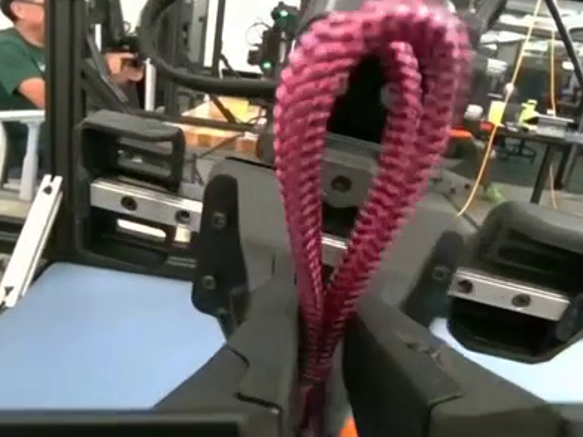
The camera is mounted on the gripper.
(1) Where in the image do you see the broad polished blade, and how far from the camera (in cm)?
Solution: I don't see any broad polished blade in this image.
(2) Could you estimate how far the person near (17, 52) is from the camera, in cm?
Solution: The camera is 175.0 cm from the person near (17, 52).
(3) distance from camera to the surface at (430, 114), in cm?
Solution: It's roughly 6.9 cm from the lens.
